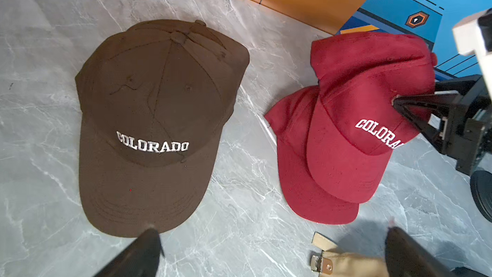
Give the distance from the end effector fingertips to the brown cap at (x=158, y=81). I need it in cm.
20.0 centimeters.
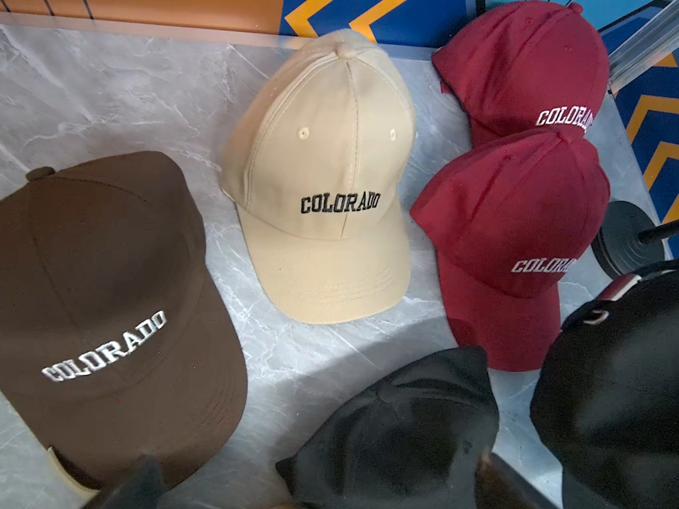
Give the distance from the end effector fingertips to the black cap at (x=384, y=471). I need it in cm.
16.6 centimeters.
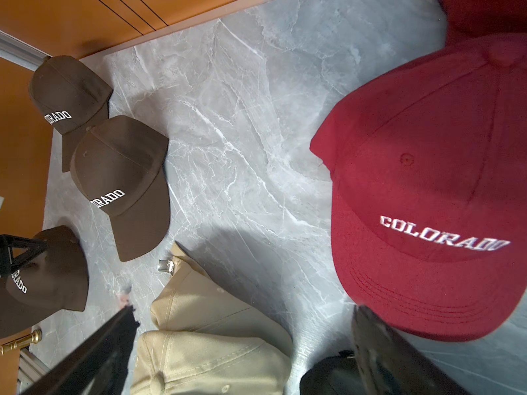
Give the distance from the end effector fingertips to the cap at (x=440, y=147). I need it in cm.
15.4 centimeters.
